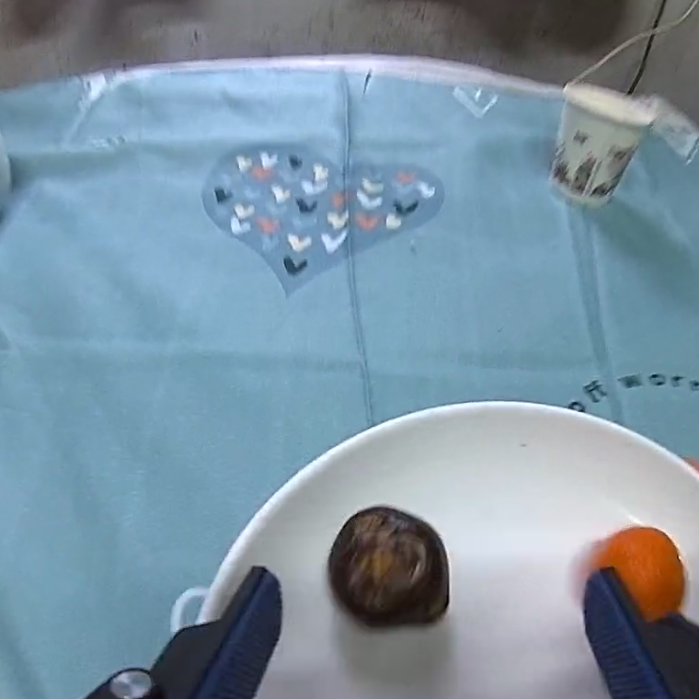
Q: Can I get the width of the dark purple wrinkled fruit located at x=386, y=560? I need it in inches.
A: 1.7 inches
Q: the dark purple wrinkled fruit located at x=386, y=560 or the paper cup located at x=601, y=129 nearer to camera
A: the dark purple wrinkled fruit
